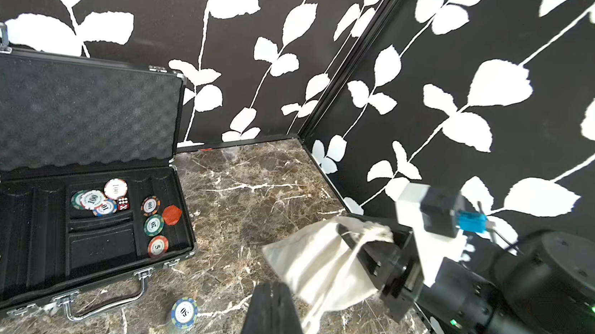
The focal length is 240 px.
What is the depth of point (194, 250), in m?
0.47
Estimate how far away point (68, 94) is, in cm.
38.5
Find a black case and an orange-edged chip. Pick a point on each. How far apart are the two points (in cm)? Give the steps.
Black case: pixel (71, 123), depth ≈ 41.4 cm
Orange-edged chip: pixel (171, 214), depth ≈ 51.2 cm
Gap across the image ≈ 21.3 cm
Depth gap = 51.2 − 41.4 = 9.8 cm
Straight-line distance = √(gap across the image² + depth gap²) = √(21.3² + 9.8²) = 23.4 cm
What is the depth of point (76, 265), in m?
0.40
